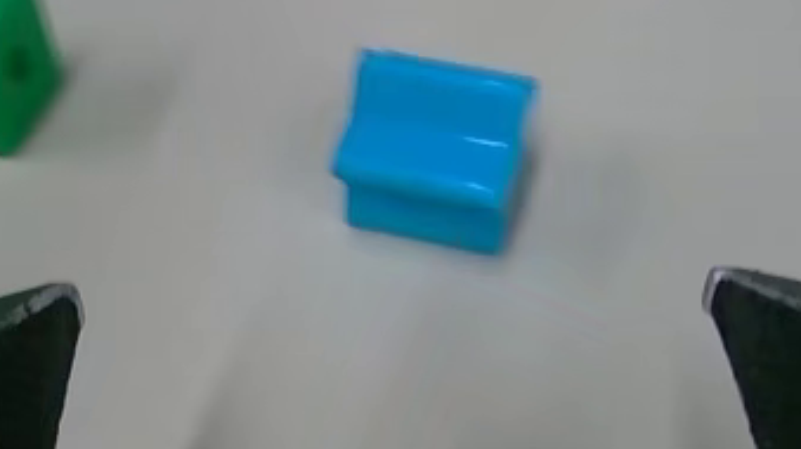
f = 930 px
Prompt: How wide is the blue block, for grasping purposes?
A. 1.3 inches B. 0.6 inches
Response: A. 1.3 inches

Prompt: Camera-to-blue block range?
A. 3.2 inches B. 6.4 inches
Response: B. 6.4 inches

